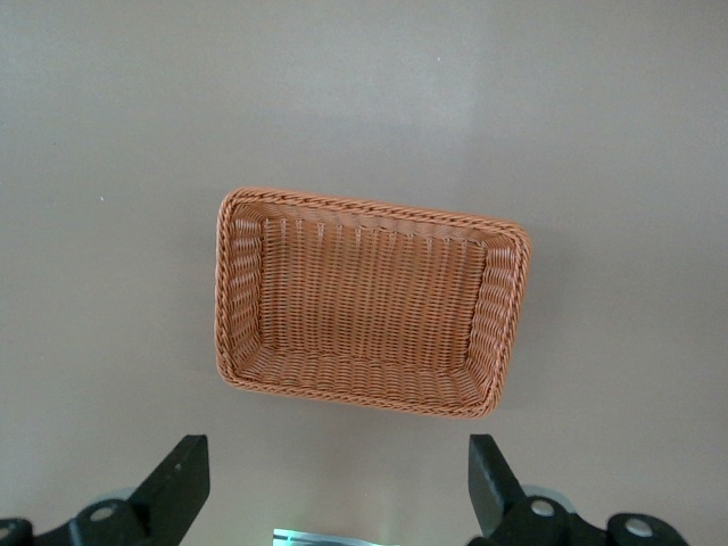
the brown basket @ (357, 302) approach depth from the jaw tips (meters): 0.394
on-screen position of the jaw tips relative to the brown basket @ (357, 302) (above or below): below
